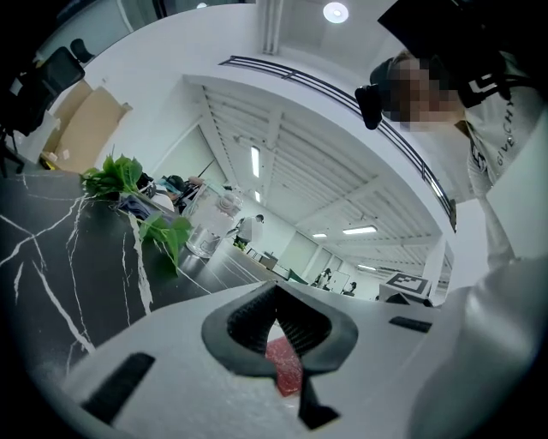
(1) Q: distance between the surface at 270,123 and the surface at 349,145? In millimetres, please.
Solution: My estimate is 1394 mm.
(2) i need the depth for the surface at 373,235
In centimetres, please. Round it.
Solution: It's 313 cm away.
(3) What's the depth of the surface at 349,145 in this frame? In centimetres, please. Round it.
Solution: 139 cm or so.
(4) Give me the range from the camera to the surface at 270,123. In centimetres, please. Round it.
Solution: Estimated at 197 cm.
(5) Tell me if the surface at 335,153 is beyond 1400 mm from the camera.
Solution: yep
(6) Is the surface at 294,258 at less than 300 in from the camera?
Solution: yep
